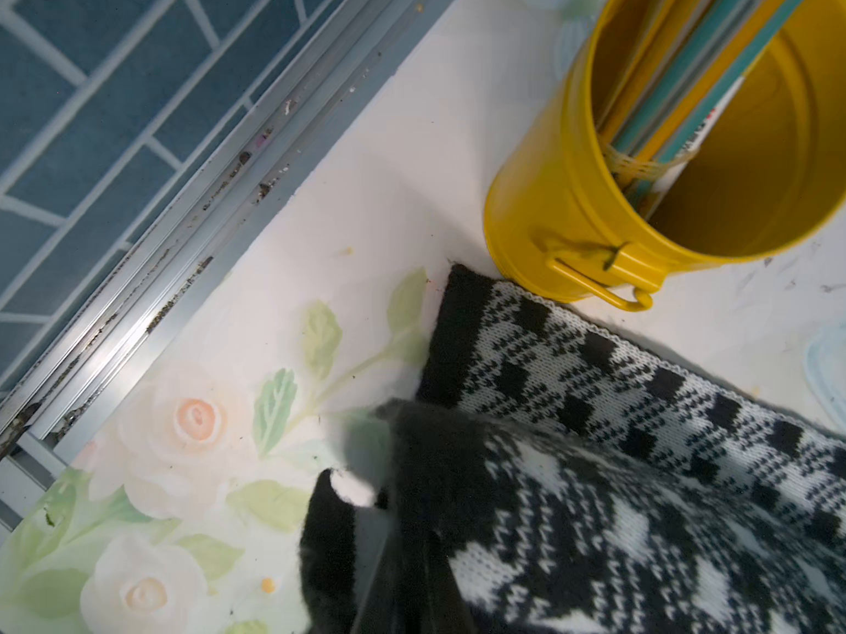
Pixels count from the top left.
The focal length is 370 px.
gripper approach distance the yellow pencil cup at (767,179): 0.08 m
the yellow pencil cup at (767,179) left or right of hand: right
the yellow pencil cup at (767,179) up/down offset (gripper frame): up by 0.07 m
